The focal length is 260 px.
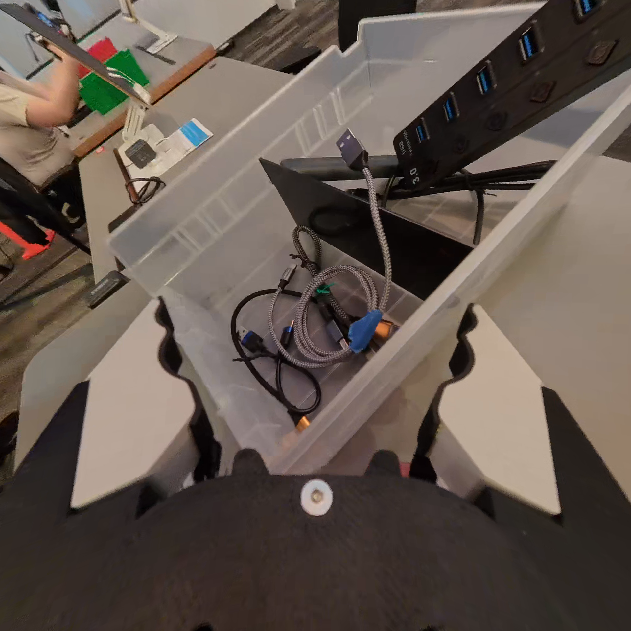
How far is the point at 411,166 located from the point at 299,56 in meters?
1.186

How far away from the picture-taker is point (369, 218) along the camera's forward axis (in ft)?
0.532

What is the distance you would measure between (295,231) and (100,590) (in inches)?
9.09

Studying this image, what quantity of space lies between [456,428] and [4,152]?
2177 millimetres

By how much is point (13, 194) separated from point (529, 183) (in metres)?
2.090

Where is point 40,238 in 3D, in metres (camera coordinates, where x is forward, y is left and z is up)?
(1.549, 1.609, 0.449)

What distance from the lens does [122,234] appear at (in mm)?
200

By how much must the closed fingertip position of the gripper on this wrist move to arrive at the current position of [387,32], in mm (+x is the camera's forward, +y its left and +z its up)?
(73, -61, 226)

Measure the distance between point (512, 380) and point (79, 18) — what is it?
16.708 ft

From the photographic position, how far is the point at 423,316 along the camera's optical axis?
0.340 feet

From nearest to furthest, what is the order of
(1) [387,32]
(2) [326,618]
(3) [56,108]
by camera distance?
1. (2) [326,618]
2. (1) [387,32]
3. (3) [56,108]

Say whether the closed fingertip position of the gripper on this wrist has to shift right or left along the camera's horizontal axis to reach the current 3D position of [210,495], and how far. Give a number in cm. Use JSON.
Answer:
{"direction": "left", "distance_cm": 2.0}

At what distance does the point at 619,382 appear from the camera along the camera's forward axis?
0.466 ft

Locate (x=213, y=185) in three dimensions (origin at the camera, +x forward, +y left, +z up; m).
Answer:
(0.221, 0.085, 0.109)

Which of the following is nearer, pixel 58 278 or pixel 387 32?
pixel 387 32

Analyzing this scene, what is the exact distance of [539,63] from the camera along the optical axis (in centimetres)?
12.2

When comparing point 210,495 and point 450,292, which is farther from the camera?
point 450,292

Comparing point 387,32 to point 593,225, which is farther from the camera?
point 387,32

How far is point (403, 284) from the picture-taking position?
0.197 meters

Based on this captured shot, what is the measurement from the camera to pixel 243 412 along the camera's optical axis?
0.509ft

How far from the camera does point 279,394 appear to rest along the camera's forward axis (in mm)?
194

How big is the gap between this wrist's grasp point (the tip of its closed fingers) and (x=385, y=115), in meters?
0.231

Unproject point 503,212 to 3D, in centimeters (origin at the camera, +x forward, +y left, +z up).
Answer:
(21.1, -15.0, 8.2)

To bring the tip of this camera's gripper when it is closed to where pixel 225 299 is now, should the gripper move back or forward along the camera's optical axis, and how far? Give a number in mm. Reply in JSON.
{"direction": "forward", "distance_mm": 119}

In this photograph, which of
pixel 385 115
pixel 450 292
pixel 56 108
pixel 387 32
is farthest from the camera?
pixel 56 108

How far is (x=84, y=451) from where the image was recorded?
0.198ft

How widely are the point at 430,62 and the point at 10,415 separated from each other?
2438mm
